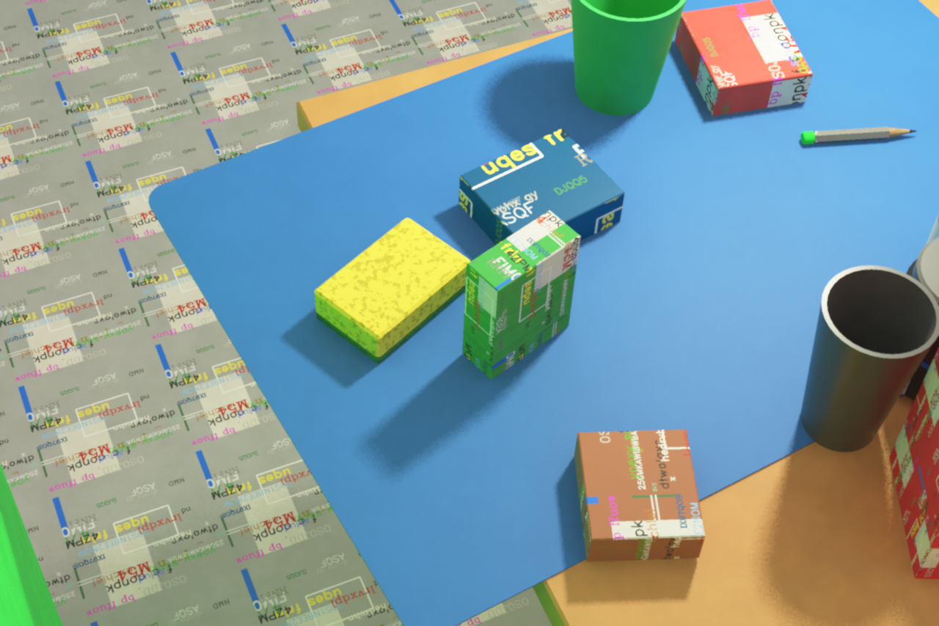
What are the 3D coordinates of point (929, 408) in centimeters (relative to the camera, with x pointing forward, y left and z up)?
(89.3, -27.0, -5.6)

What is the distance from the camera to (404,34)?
223.3cm

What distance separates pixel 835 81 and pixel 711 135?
121mm

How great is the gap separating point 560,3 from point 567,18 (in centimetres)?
3.6

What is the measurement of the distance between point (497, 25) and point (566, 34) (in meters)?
1.063

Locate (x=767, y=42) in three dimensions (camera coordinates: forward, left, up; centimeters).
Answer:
(116.7, -22.9, 20.8)

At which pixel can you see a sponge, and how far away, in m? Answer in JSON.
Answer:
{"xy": [392, 289], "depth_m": 1.003}

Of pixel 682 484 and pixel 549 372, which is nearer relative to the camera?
pixel 682 484

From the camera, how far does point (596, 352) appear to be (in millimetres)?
1013

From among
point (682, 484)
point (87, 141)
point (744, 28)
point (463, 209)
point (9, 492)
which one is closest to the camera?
point (682, 484)

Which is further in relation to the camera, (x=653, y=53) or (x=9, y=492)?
(x=9, y=492)

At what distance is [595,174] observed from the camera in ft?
3.521

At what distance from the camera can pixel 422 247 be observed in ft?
3.368

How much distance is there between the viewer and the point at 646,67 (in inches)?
43.77

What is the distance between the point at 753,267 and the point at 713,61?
0.596ft

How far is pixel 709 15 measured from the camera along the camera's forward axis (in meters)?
1.184

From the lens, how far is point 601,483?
0.917 m

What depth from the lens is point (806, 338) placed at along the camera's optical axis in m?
1.026

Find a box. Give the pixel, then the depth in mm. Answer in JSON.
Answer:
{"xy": [638, 495], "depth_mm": 913}
